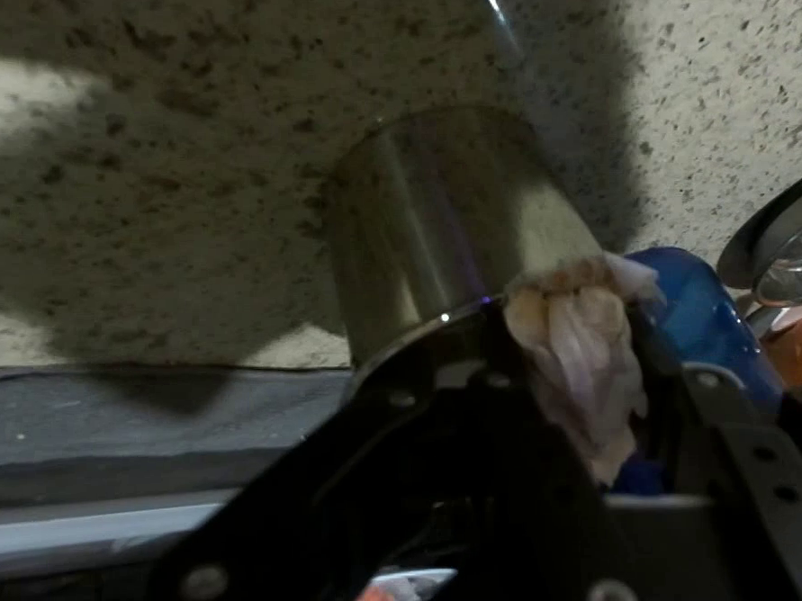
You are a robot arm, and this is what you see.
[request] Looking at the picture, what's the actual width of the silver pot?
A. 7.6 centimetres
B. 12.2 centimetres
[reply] A. 7.6 centimetres
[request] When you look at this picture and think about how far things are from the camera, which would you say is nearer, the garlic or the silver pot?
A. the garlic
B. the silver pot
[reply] A. the garlic
